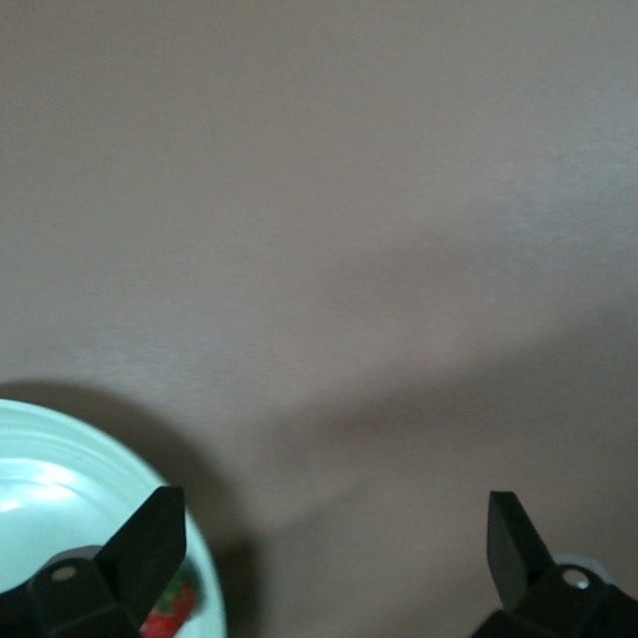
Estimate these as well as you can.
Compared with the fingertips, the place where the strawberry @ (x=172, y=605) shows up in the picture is lower.
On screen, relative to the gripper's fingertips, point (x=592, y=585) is lower.
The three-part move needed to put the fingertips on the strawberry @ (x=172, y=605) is 2.7 inches to the left, 2.0 inches down and 1.3 inches forward.
